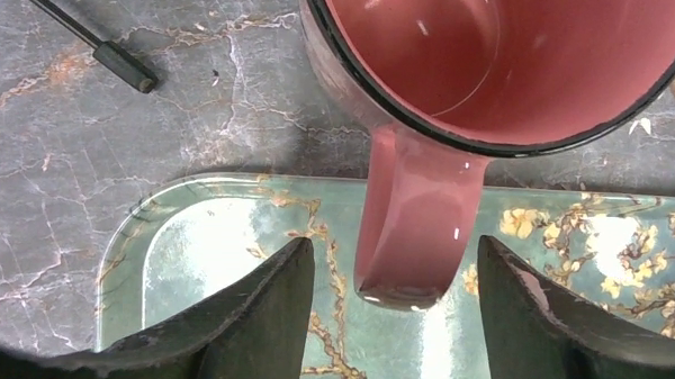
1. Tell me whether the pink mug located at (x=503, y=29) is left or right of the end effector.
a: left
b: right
b: right
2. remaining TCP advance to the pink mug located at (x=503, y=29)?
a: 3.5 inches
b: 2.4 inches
a: 3.5 inches
